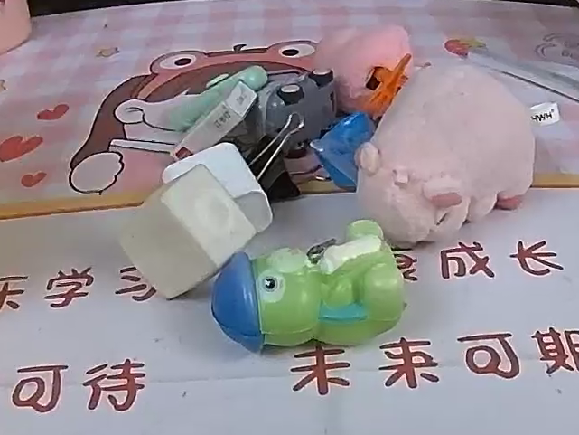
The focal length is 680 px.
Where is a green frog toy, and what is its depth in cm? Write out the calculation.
Location: (339, 291)
Opposite edges: (216, 320), (399, 270)
Apparent size = √((399 − 216)² + (320 − 270)²) = 190 px
Real size ≈ 7.6 cm
Distance from the camera = focal length × real size ÷ apparent size = 680 × 7.6 ÷ 190 = 27.2 cm
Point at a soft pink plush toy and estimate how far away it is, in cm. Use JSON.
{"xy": [354, 51], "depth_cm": 40.0}
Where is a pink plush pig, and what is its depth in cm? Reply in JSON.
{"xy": [449, 156], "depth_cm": 30.2}
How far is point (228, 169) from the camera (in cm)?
33.0
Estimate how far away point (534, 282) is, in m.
0.326
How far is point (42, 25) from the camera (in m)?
0.567
